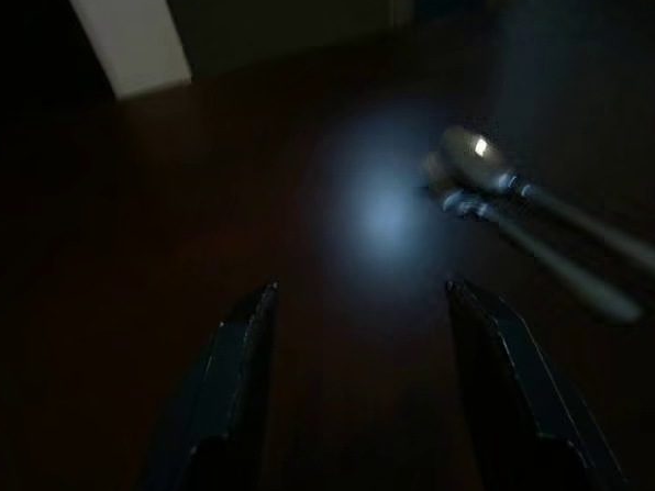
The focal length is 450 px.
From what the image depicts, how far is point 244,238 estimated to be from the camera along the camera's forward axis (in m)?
0.31

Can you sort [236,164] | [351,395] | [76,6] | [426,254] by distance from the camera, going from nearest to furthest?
[351,395]
[426,254]
[236,164]
[76,6]

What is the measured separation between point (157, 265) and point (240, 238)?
2.29 inches

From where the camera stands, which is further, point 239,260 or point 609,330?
point 239,260

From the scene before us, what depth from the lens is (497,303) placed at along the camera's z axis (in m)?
0.10

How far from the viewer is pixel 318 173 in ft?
1.17

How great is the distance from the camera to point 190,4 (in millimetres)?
876

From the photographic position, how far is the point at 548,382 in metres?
0.07

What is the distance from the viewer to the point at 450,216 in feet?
0.99

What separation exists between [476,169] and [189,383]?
267mm

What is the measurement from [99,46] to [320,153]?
0.72 meters

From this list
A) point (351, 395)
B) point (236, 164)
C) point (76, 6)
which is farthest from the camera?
point (76, 6)

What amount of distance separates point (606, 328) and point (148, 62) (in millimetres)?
939

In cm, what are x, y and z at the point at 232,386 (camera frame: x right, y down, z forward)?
(-1.6, 2.3, 7.4)

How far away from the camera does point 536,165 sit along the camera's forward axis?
0.33 meters

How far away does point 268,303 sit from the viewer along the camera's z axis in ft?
0.34

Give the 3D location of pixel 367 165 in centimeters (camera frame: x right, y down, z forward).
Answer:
(3.2, -6.4, 35.7)

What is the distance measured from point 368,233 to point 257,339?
217mm

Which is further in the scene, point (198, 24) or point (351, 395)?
point (198, 24)

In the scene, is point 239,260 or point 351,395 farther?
point 239,260

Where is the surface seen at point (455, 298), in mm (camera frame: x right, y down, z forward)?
(31, 13, 108)

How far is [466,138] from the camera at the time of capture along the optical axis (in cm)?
31.0

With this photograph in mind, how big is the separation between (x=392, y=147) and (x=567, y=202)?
140 millimetres
